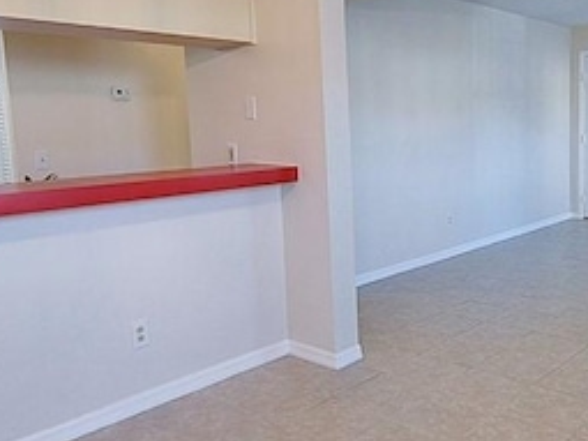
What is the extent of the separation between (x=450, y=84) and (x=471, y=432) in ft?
12.1

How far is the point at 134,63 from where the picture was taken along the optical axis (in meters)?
4.60

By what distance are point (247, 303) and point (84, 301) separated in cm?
85

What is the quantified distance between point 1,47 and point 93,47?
63 centimetres

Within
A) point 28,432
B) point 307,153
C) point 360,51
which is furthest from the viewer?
point 360,51

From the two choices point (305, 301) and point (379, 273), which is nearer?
point (305, 301)

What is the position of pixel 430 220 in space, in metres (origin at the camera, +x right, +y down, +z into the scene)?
(1.23, -0.01, 5.25)

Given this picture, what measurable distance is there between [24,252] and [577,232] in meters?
5.58

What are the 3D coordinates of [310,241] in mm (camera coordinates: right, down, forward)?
(106, 103, 3190)

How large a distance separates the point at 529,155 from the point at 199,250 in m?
4.62

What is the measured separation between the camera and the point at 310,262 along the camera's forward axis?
3.21 metres

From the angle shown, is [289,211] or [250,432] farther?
[289,211]

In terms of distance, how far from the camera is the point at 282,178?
10.2ft

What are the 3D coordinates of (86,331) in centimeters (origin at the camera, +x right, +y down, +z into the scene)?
(-84, 45, 268)

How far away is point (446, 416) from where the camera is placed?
8.30ft

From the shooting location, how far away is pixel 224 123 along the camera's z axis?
3526mm

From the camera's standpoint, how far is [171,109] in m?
4.81

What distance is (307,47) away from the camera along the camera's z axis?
297 centimetres

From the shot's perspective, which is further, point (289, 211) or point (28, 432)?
point (289, 211)

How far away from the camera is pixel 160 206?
2863 mm

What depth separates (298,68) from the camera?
3035 millimetres

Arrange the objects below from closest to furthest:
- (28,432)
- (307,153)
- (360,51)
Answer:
(28,432), (307,153), (360,51)

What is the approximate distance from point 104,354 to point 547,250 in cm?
423
